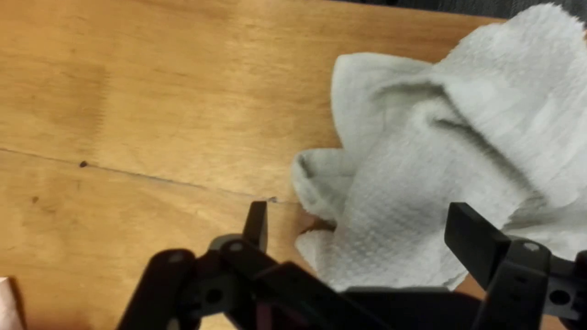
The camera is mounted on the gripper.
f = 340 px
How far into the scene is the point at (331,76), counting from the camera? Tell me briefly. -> I'd say 23.0 centimeters.
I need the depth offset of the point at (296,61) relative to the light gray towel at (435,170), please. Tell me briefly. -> Around 5.1 centimeters deeper.
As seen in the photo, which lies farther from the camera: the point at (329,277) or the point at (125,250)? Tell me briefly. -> The more distant is the point at (125,250).
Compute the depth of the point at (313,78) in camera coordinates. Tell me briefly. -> 23.1 centimeters, roughly.
